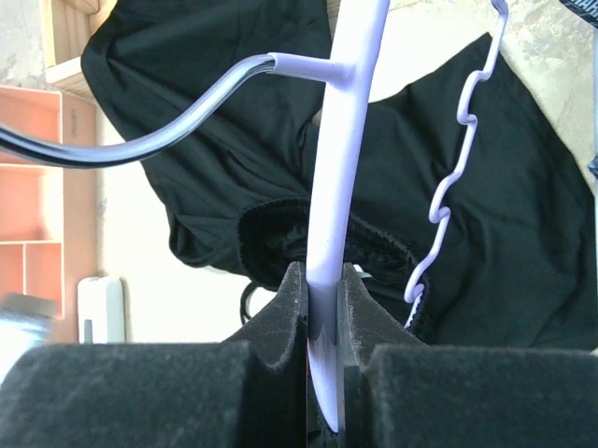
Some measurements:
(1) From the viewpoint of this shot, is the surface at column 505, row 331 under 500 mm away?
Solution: Yes.
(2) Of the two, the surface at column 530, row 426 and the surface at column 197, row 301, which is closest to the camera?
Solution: The surface at column 530, row 426.
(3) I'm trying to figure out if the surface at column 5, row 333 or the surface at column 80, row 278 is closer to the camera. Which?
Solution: The surface at column 5, row 333.
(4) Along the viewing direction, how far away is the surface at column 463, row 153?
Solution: 318 mm.
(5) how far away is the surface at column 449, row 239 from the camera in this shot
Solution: 323 mm.
